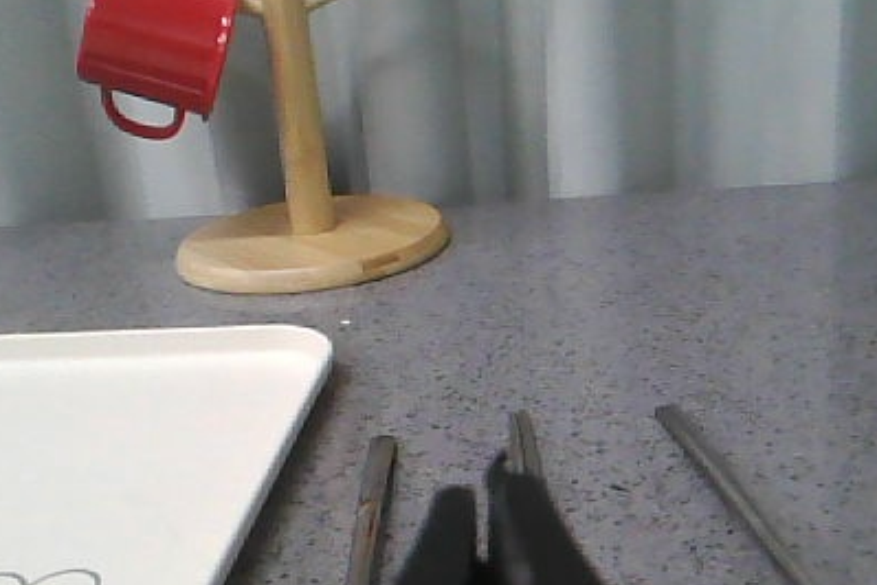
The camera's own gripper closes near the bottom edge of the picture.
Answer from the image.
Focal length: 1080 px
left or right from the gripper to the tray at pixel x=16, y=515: left
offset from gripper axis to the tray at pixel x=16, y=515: left by 15.1 cm / down by 12.8 cm
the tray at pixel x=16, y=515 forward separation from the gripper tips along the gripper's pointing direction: 20.2 cm
